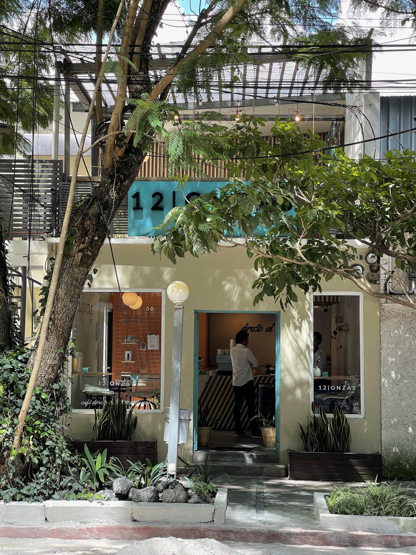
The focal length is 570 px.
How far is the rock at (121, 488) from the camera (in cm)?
709.8
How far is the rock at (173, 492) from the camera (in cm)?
693.8
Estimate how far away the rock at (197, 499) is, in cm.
698.4
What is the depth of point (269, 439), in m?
10.578
